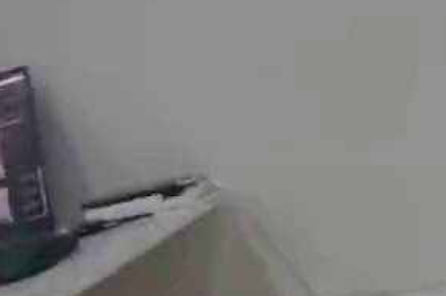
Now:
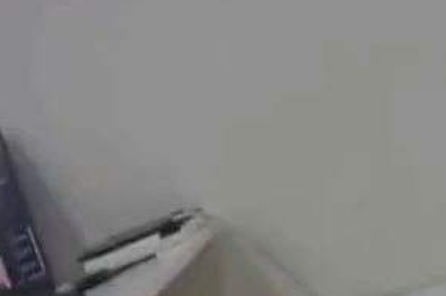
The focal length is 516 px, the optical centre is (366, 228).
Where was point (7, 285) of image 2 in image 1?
[9, 220]
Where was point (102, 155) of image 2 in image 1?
[121, 110]
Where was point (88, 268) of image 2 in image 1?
[89, 216]
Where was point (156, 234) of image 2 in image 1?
[158, 195]
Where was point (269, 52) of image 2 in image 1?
[297, 36]
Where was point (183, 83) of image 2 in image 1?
[210, 53]
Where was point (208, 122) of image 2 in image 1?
[228, 95]
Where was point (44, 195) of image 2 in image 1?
[60, 140]
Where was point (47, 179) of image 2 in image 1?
[65, 125]
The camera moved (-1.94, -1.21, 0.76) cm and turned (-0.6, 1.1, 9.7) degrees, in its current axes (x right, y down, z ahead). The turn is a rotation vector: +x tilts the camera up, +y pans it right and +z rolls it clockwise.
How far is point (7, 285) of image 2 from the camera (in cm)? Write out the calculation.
In image 1: (9, 220)
Lens distortion: small
Without the rotation = (9, 220) rotated by (0.6, -1.1, -9.7) degrees = (-2, 276)
Disparity in x = -2 - 7 = -9 px, too small to triangulate
Estimated depth: about 74.2 cm
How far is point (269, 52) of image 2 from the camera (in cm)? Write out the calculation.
In image 1: (297, 36)
Lens distortion: small
Without the rotation = (297, 36) rotated by (0.6, -1.1, -9.7) degrees = (255, 45)
Disparity in x = 255 - 269 = -14 px
Pixels from centre = 255 - 366 = -111 px
Depth = (focal length * move right - pixels from centre * move ahead) / disparity = (516 * (-1.94) - (-111) * 0.76) / (-14) = (-1001.04 - (-84.36)) / (-14) = -916.68 / (-14) = 65.5 cm
